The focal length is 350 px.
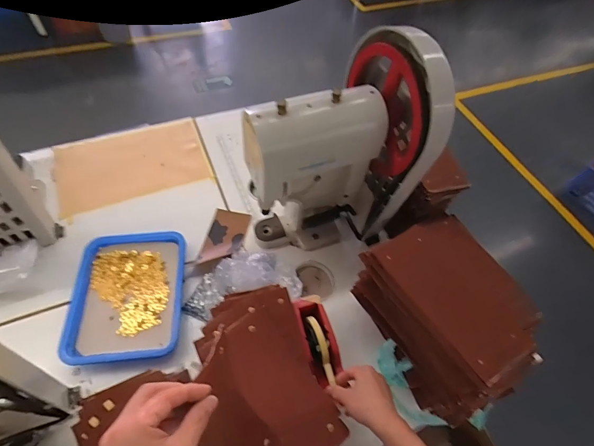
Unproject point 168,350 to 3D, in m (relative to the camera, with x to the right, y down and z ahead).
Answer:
(-0.255, 0.254, 0.689)

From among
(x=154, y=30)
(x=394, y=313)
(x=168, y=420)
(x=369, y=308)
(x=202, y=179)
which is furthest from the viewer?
(x=154, y=30)

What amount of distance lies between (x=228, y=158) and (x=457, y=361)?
2.470 feet

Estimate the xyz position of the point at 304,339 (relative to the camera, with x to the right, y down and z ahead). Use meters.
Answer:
(0.013, 0.217, 0.644)

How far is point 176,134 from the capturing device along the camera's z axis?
3.305 feet

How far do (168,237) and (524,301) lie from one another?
0.782m

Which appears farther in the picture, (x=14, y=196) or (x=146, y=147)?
(x=146, y=147)

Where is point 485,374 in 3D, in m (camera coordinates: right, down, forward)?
(0.260, 0.209, 0.480)

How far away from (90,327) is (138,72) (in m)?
2.022

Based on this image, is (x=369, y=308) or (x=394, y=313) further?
(x=369, y=308)

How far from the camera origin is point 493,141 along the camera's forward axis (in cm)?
211.4

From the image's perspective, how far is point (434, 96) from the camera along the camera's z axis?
535mm

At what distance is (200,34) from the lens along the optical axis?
8.268 ft

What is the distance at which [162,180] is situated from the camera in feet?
3.144

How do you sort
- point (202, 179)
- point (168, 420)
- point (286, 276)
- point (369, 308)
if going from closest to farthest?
point (168, 420) → point (369, 308) → point (286, 276) → point (202, 179)

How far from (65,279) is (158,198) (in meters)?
0.286

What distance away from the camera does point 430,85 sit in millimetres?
534

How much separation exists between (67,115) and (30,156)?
133.8 centimetres

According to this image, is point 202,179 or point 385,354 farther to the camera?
point 202,179

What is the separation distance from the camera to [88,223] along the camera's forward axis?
2.871 feet

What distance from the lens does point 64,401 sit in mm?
624

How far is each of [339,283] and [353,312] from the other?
0.253 feet

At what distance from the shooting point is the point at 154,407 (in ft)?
1.023
